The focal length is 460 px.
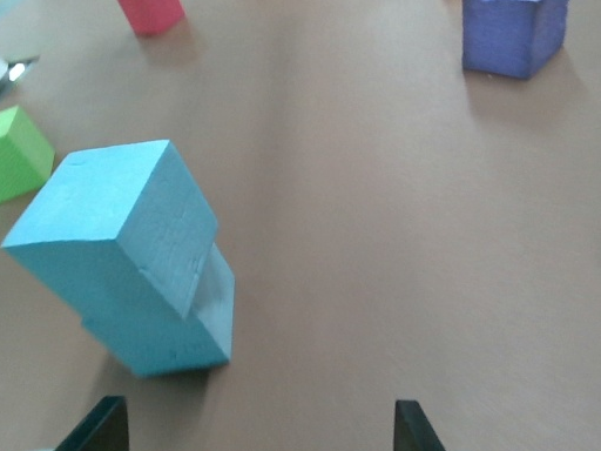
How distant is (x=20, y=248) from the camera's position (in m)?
0.179

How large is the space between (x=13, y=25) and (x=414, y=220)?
40.17 inches

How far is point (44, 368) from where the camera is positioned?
0.287 metres

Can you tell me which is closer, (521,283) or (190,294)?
(190,294)

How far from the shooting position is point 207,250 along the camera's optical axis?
23.3cm

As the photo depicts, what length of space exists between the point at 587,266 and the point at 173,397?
237mm

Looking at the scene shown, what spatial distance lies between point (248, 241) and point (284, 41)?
314 mm

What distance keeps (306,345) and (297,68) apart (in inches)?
12.92

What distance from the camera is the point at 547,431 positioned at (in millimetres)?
192

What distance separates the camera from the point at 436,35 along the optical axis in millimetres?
458

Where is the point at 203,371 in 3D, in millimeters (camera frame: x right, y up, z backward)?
(-56, -84, -257)

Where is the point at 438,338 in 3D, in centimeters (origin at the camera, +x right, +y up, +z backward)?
(7.2, -5.9, -23.5)

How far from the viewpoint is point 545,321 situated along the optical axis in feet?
0.745

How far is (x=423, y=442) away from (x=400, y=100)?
0.327 m

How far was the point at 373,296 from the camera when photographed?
0.864 feet

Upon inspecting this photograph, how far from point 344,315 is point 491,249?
94 mm

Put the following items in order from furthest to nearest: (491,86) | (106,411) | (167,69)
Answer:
1. (167,69)
2. (491,86)
3. (106,411)

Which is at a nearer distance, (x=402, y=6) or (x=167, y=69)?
(x=402, y=6)

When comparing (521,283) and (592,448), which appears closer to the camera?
(592,448)

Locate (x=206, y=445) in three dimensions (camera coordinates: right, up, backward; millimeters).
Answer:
(-48, -112, -226)

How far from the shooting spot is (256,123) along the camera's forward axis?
16.86 inches

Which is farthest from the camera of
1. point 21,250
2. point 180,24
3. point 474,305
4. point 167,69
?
point 180,24

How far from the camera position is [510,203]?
0.286 meters
